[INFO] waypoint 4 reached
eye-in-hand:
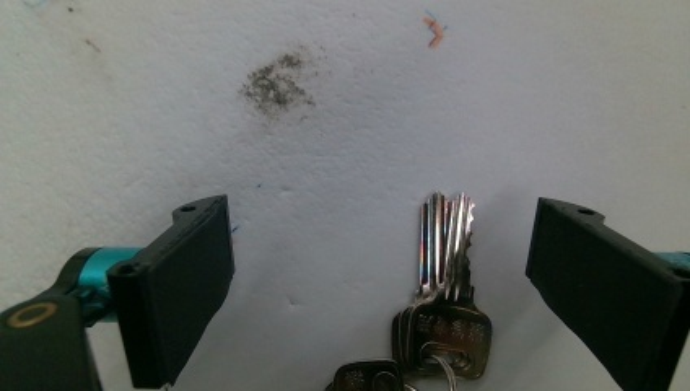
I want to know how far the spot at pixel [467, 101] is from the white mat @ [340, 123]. 4.3 centimetres.
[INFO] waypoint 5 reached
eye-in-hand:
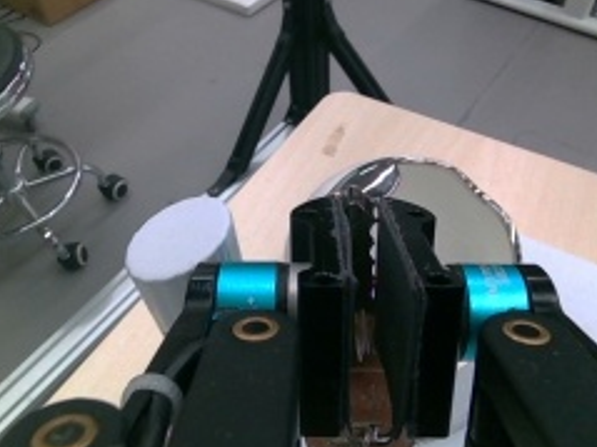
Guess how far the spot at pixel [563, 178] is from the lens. 47.0 centimetres.
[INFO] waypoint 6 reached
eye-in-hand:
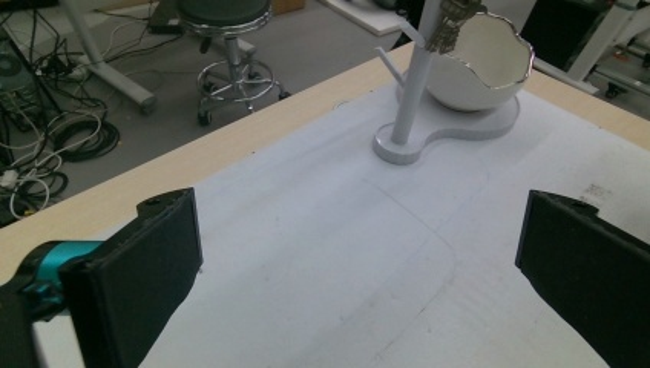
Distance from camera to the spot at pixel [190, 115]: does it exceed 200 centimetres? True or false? False.
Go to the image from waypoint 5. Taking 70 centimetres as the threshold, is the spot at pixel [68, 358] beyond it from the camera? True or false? True.
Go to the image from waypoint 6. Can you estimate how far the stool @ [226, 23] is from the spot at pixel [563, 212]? 113.0 centimetres.
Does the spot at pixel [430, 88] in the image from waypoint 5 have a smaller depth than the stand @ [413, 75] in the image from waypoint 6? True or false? False.
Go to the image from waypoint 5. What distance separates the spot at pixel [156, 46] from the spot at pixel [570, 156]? 128.2 centimetres.
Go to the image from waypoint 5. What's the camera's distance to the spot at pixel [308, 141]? 51.7 centimetres.
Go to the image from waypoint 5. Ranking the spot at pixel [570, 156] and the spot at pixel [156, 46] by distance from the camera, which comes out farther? The spot at pixel [156, 46].
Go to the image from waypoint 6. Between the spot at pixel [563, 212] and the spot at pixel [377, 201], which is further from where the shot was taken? The spot at pixel [377, 201].
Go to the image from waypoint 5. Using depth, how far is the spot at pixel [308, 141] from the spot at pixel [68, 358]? 78.6 centimetres.
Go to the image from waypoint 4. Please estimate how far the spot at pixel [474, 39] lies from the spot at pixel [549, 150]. 4.5 centimetres.
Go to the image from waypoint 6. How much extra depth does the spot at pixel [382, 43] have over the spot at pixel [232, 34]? 86.7 centimetres.
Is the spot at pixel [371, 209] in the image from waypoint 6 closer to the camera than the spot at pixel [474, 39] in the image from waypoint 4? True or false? False.
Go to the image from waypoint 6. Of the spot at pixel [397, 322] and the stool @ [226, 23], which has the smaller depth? The spot at pixel [397, 322].
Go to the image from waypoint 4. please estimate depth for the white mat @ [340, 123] 11.5 centimetres.
